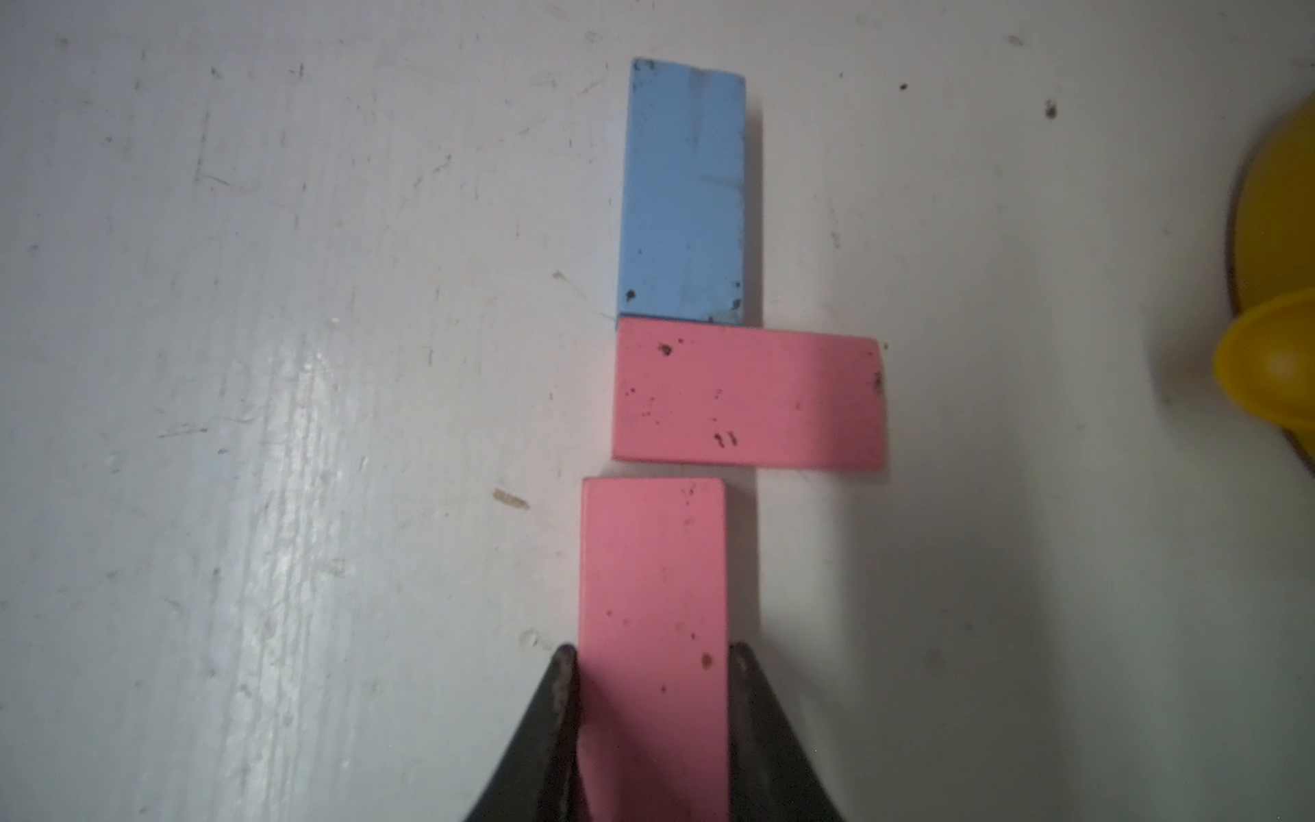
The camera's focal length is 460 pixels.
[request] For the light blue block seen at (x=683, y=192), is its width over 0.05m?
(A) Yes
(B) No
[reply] B
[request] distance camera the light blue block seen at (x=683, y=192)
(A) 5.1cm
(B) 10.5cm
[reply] B
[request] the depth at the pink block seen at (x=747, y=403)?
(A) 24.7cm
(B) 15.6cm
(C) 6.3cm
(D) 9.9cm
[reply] D
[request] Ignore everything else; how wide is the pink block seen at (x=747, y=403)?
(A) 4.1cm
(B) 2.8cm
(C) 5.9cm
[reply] B
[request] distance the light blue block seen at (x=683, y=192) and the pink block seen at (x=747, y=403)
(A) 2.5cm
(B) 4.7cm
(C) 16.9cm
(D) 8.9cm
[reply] B
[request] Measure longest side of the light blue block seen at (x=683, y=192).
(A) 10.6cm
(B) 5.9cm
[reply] B
